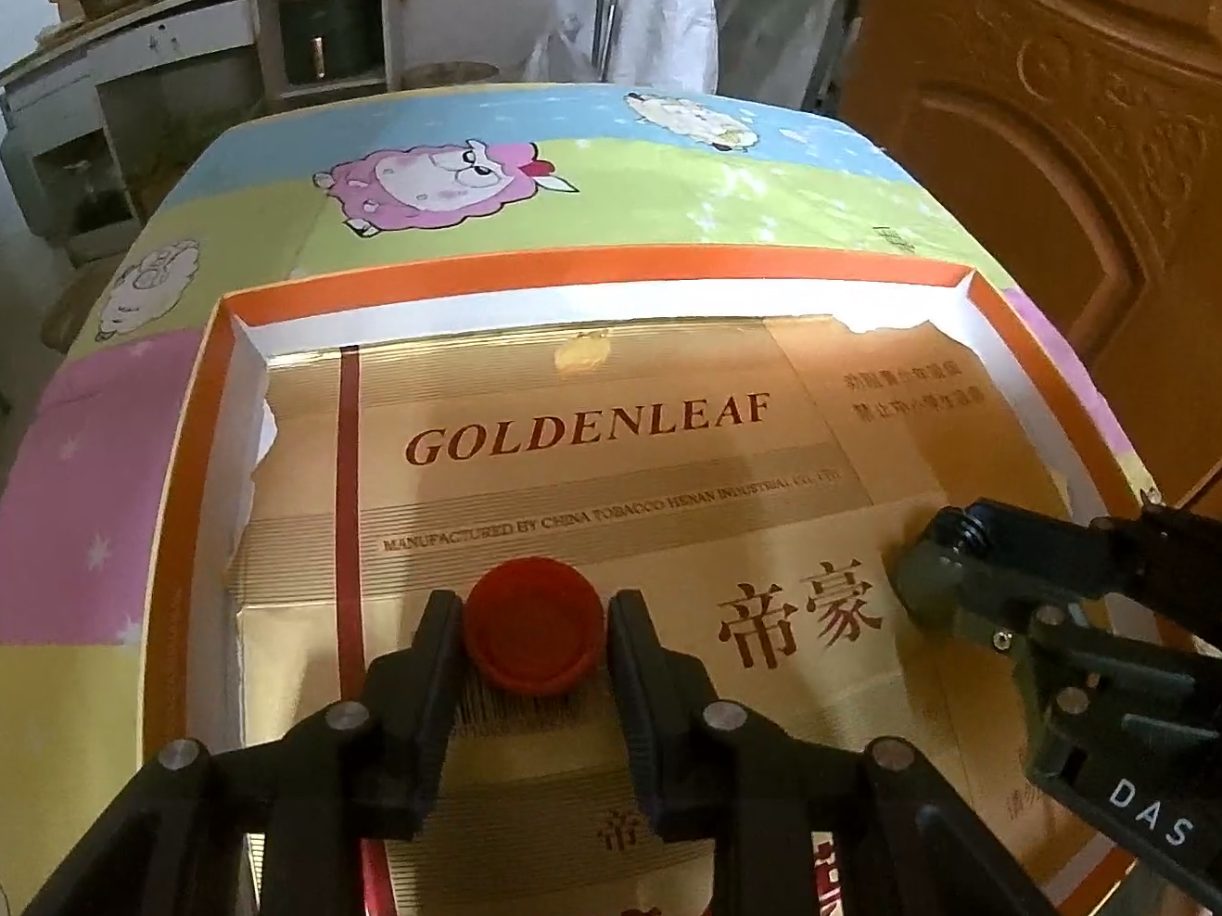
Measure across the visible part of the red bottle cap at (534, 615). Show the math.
Actual span: about 2.9 cm
Edges: (534, 556), (534, 698)
Apparent span = 698 - 556 = 142 px
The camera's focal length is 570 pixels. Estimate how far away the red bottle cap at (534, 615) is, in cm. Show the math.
Distance from the camera = focal length * actual span / apparent span = 570 * 2.9 / 142 = 11.6 cm
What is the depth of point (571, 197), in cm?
25.1
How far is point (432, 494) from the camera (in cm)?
14.8
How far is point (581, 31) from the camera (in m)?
1.41
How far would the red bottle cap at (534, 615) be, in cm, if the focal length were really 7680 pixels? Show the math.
Distance from the camera = focal length * actual span / apparent span = 7680 * 2.9 / 142 = 156.8 cm
